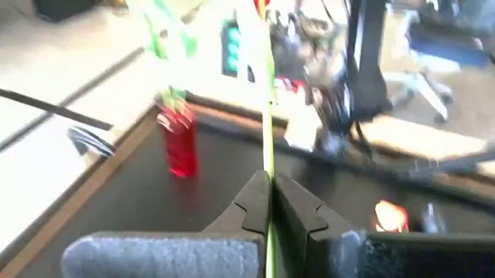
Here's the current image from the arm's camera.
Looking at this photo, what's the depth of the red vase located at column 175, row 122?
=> 352 mm
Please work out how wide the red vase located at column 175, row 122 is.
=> 46 mm
